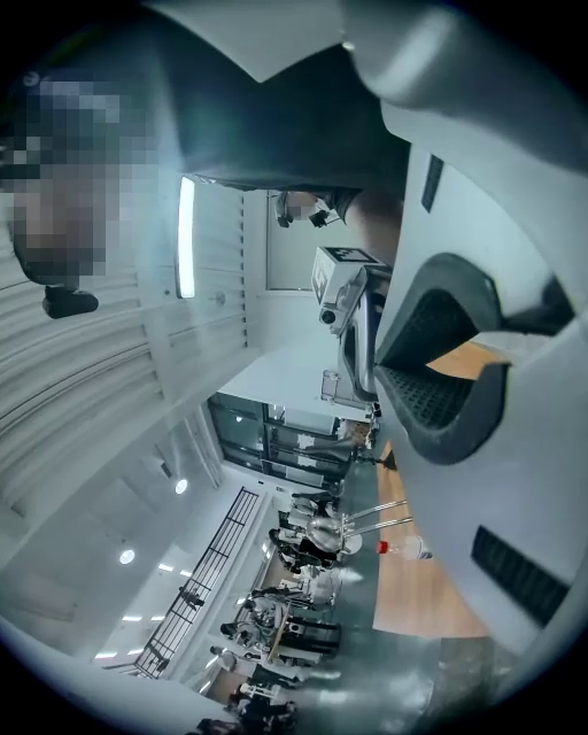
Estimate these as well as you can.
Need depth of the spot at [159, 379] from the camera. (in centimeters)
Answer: 158 centimetres
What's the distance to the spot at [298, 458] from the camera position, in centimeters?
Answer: 484 centimetres
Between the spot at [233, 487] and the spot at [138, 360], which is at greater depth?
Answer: The spot at [233, 487]
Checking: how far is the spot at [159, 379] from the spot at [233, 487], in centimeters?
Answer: 603 centimetres
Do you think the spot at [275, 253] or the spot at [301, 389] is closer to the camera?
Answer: The spot at [275, 253]
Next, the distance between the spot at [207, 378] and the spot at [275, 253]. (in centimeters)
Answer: 239 centimetres
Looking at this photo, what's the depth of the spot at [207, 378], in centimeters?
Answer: 214 centimetres
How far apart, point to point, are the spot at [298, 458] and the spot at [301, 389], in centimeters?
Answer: 265 centimetres
